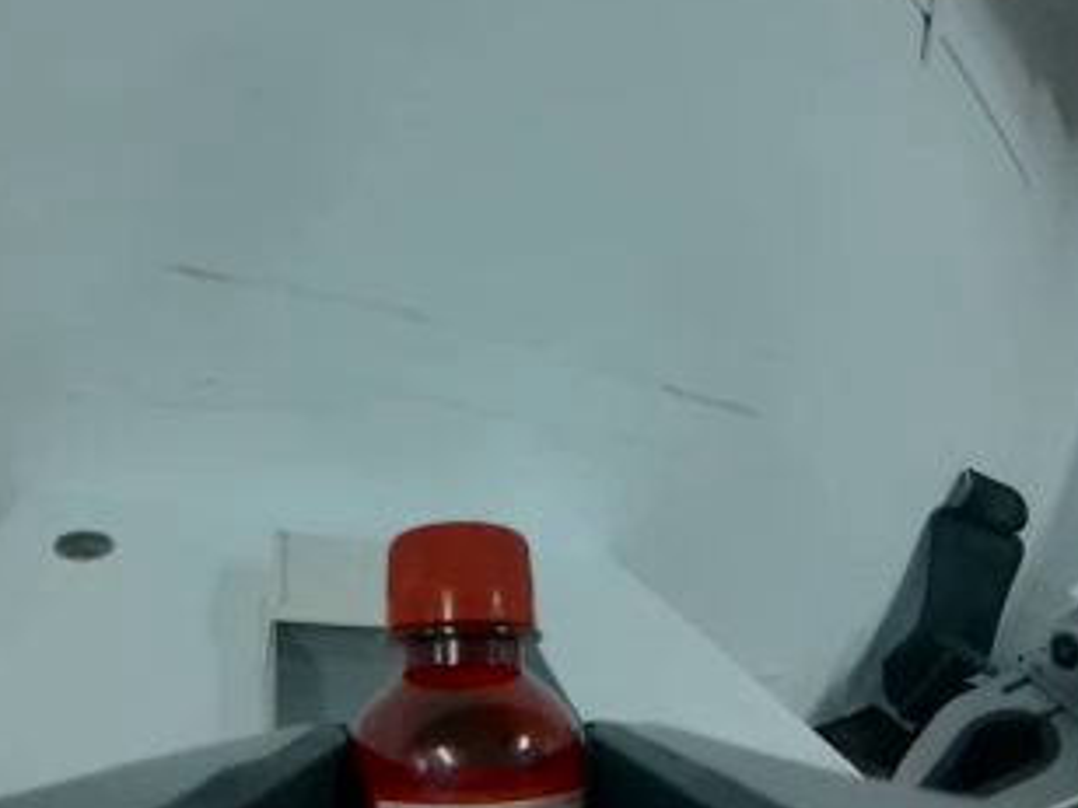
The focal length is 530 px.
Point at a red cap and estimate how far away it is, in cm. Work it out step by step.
Position in the image: (453, 575)
Endpoints: (388, 578), (528, 574)
Size in pixels = sqrt((528 - 388)^2 + (578 - 574)^2) = 140 px
Physical size ≈ 2.6 cm
Depth = focal length * physical size / size in pixels = 530 * 2.6 / 140 = 9.8 cm
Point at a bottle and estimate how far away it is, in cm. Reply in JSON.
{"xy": [470, 757], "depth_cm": 7.8}
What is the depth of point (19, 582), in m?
0.397
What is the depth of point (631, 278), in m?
0.720
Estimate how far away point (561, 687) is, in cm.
48.9
